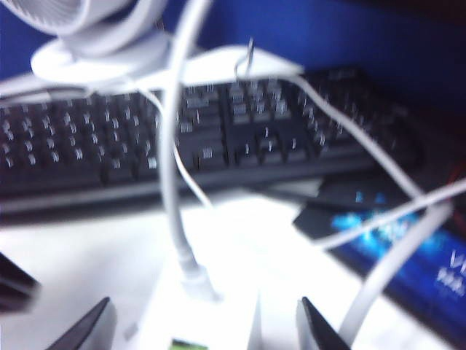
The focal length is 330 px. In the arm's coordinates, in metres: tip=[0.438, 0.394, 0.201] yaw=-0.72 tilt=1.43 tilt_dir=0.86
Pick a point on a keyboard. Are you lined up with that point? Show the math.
Keyboard: pixel (183, 139)
Spot straight below the gripper: (210, 324)
Offset right in the image: about -0.045 m
Offset up in the image: about 0.183 m
Image right, in the arm's axes = (cos(yaw), sin(yaw)) = (cos(-0.72), sin(-0.72)) = (0.752, -0.659)
Image up, in the arm's axes = (-sin(yaw), cos(yaw)) = (0.659, 0.752)
Move = offset right * image right + offset up * image up = -0.045 * (0.752, -0.659) + 0.183 * (0.659, 0.752) = (0.087, 0.167) m
Target = tip + move = (0.438, 0.394) + (0.087, 0.167) = (0.525, 0.561) m
Length of the move = sqrt(0.087^2 + 0.167^2) = 0.188 m
Lined up (within 0.02 m)? 0.188 >= 0.02, so no
